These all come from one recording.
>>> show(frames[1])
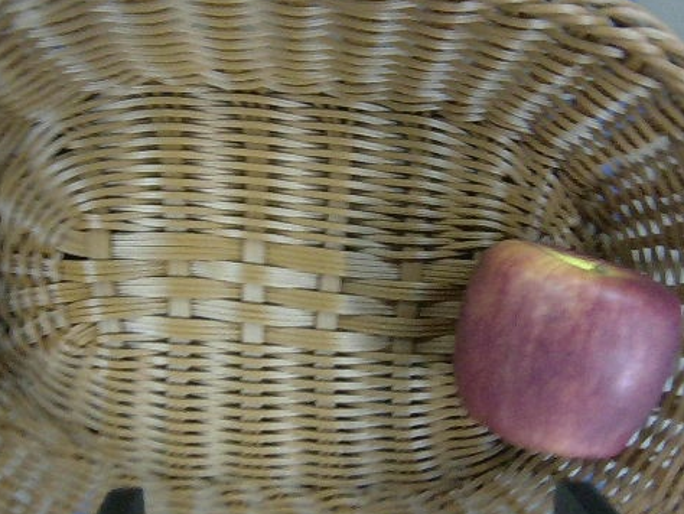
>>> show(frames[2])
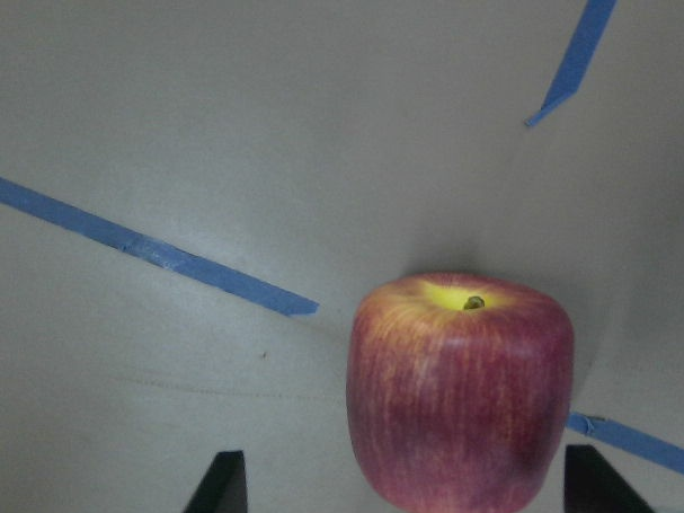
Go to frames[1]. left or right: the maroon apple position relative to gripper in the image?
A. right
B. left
A.

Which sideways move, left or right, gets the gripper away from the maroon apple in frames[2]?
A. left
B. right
A.

